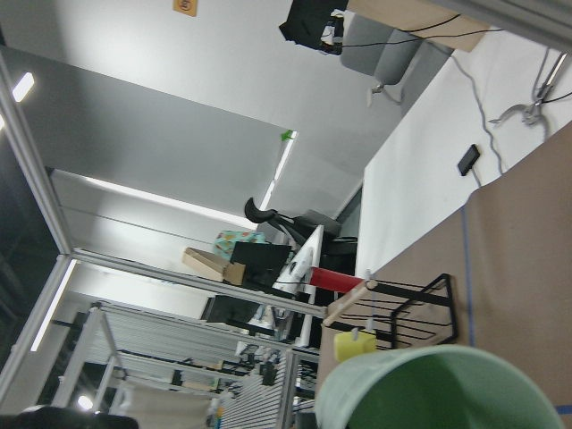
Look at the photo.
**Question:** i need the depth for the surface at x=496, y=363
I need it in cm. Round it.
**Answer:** 16 cm

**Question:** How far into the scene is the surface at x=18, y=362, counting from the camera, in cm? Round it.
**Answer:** 114 cm

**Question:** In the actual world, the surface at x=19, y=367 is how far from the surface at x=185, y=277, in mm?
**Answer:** 528 mm

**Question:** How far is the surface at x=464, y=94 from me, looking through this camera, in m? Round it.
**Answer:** 1.20 m

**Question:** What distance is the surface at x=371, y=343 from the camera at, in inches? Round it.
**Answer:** 33 in

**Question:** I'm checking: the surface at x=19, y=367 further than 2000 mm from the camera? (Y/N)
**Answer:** N

